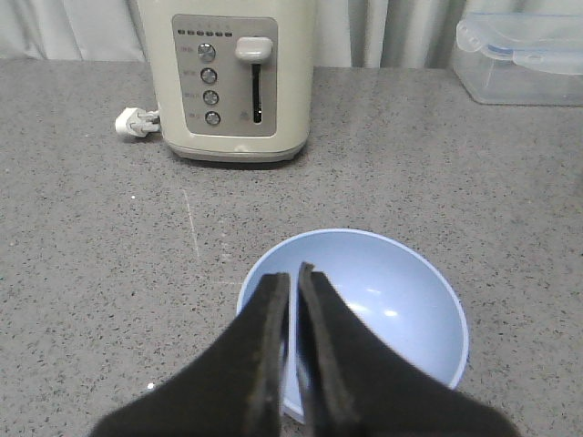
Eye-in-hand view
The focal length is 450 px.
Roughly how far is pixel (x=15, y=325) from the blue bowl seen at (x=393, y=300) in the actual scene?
Roughly 26.3 centimetres.
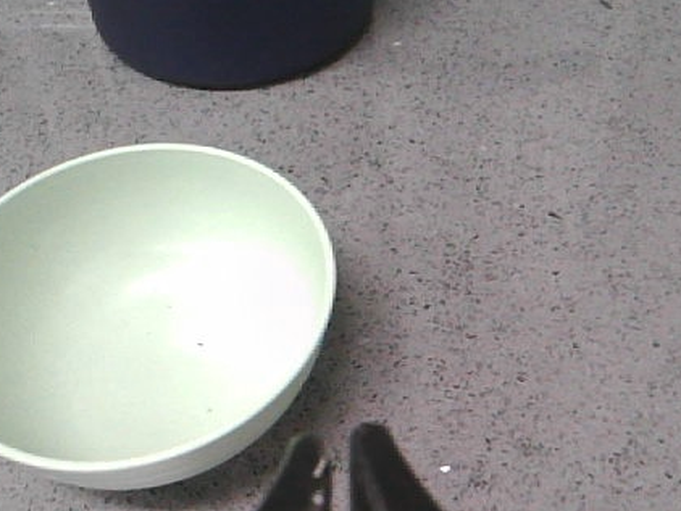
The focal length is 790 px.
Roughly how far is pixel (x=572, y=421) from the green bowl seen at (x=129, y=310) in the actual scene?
Roughly 17.7 centimetres.
